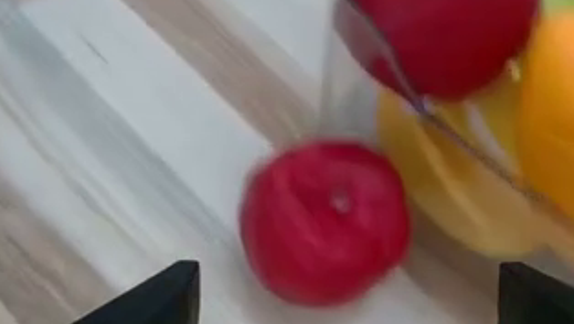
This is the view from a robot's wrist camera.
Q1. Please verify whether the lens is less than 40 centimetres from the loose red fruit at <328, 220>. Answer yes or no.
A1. yes

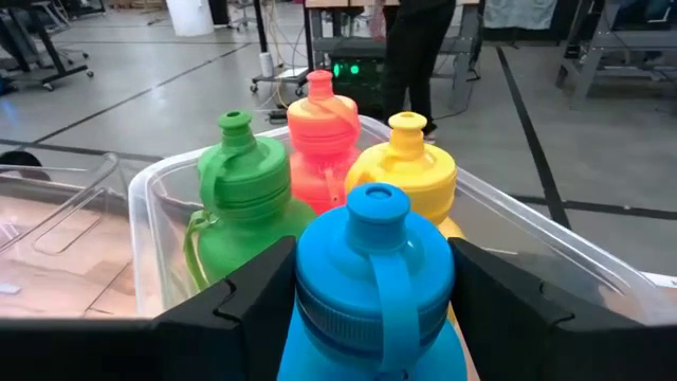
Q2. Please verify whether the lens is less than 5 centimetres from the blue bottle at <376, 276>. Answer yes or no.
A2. no

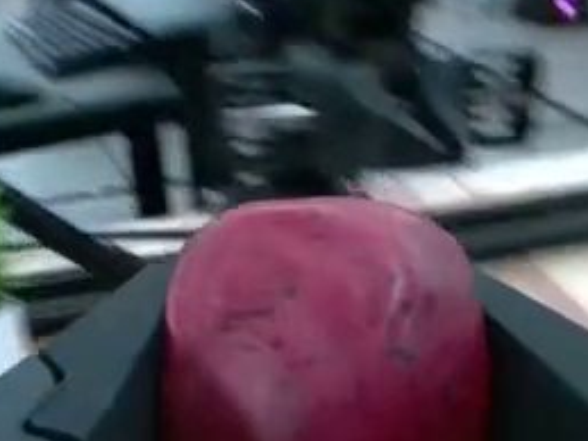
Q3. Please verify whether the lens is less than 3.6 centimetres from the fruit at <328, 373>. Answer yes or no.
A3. no

